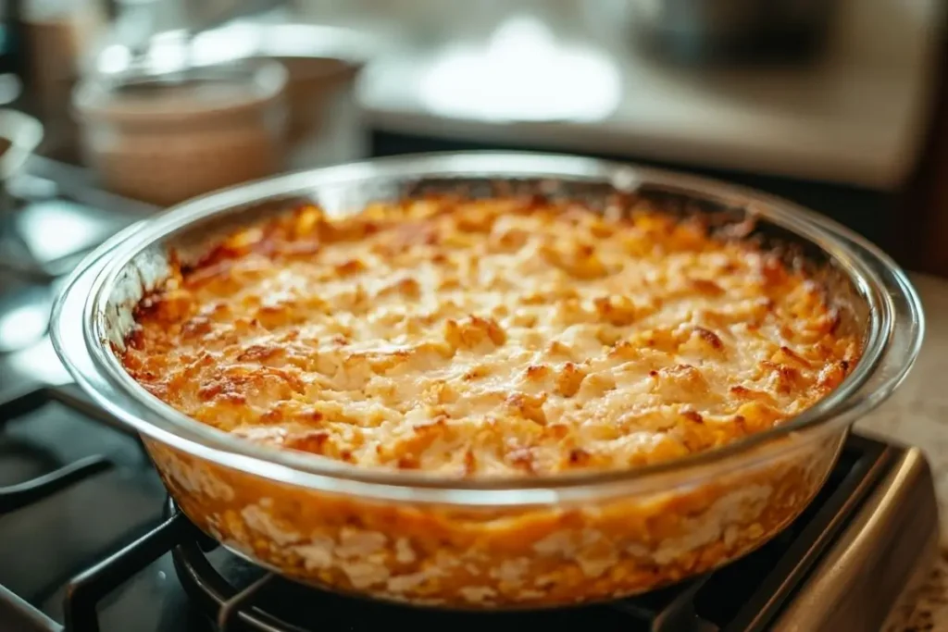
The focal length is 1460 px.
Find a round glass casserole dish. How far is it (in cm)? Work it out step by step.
Location: (510, 511)
Endpoints: (72, 371), (875, 404)
Size in pixels = sqrt((875 - 72)^2 + (404 - 371)^2) = 804 px
Real size: about 23.6 cm
Distance from the camera = focal length * real size / size in pixels = 1460 * 23.6 / 804 = 42.9 cm
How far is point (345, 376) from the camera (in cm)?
50.4
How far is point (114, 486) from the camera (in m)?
0.500
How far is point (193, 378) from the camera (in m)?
0.498
